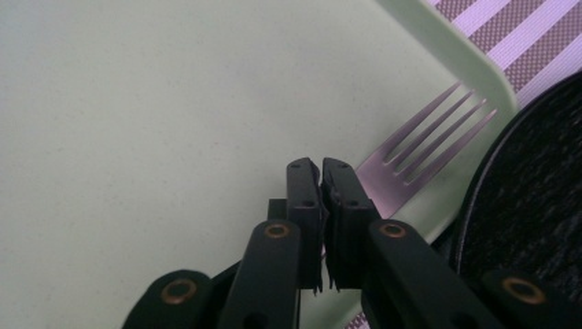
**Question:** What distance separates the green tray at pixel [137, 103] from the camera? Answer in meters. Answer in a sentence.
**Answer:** The estimated depth of the green tray at pixel [137, 103] from the camera is 0.132 meters.

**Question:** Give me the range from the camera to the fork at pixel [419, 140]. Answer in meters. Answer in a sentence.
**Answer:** Looking through the camera, the fork at pixel [419, 140] is about 0.128 meters away.

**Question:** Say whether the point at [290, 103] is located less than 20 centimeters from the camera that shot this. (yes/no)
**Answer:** yes

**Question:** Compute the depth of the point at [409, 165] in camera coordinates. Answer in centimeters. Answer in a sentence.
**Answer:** Looking through the camera, the point at [409, 165] is about 12.5 centimeters away.

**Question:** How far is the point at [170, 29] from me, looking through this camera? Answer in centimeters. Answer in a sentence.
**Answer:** Along the camera's viewing axis, the point at [170, 29] is 13.9 centimeters out.

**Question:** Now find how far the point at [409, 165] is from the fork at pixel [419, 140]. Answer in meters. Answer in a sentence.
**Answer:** The 3D distance between the fork at pixel [419, 140] and the point at [409, 165] comes to 0.012 meters.

